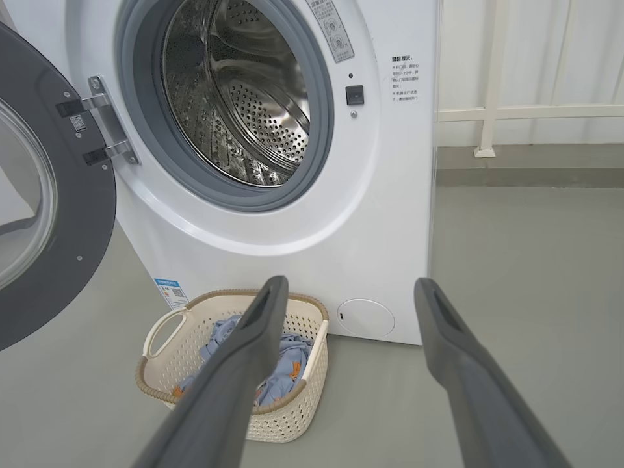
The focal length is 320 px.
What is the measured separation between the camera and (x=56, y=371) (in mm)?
706

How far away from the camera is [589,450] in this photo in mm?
401

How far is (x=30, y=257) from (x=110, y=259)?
66.9 cm

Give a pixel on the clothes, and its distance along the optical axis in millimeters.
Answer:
(279, 384), 501 millimeters

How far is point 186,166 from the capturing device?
0.548m

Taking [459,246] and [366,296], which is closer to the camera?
[366,296]

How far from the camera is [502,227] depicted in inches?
34.60

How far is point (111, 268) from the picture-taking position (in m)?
1.028

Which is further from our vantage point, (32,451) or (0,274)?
(32,451)

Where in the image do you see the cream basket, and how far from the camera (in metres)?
[279,426], 0.439 metres

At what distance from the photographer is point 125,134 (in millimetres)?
524

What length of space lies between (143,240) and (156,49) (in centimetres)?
34.7

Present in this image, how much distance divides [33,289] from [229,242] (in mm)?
276

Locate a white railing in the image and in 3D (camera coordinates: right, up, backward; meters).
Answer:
[574, 111], at (0.836, 0.392, -0.941)

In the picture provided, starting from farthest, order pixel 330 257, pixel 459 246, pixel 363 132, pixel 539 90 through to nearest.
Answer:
pixel 539 90 > pixel 459 246 > pixel 330 257 > pixel 363 132

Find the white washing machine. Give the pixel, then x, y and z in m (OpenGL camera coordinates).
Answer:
[373, 215], at (0.085, 0.026, -0.447)

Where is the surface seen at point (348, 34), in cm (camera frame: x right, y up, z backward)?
(3.9, 21.7, -34.5)

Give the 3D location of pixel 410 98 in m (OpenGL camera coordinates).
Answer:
(0.108, 0.150, -0.346)

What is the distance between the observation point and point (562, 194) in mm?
975

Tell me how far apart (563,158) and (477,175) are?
288 millimetres

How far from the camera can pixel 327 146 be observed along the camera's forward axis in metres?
0.433
